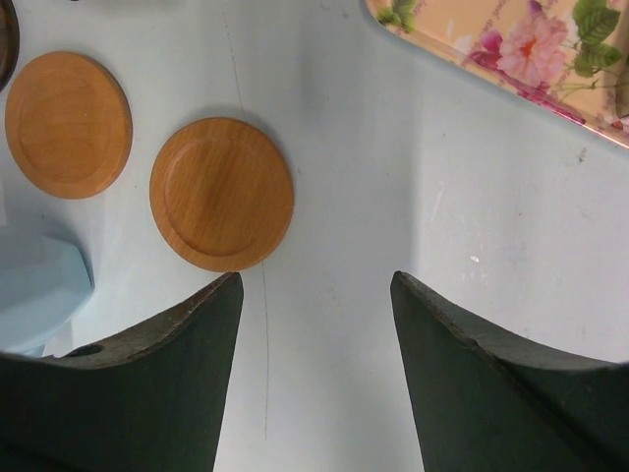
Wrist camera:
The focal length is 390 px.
Prompt: How far must the jaws travel forward to reach the level of the floral tray located at 557,53 (inches)? Digits only.
Response: 3.9

Prompt: How far does the hand have to reach forward to get level with the tan coaster located at 221,184 (inches)? Digits only.
Response: 3.3

Prompt: Find the left/right offset of the tan coaster located at 221,184 relative to the tips of the gripper. In inches, please. Digits only. Positive means left.
Response: 2.2

Prompt: Could you work out how far sideways the hand has to go to line up with the floral tray located at 557,53 (inches)? Digits only. Positive means left.
Response: -4.5

